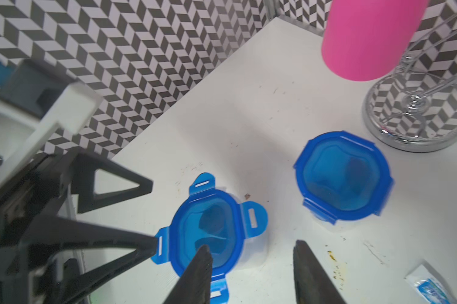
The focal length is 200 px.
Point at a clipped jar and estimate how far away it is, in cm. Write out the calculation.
Position in the image: (343, 174)
Opposite edges: (333, 132), (354, 220)
Apparent size = sqrt((354 - 333)^2 + (220 - 132)^2) = 90 px
Physical size ≈ 8.3 cm
Depth = focal length * physical size / apparent size = 200 * 8.3 / 90 = 18.4 cm
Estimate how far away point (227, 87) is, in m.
0.505
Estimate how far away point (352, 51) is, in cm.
19.4
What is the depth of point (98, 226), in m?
0.143
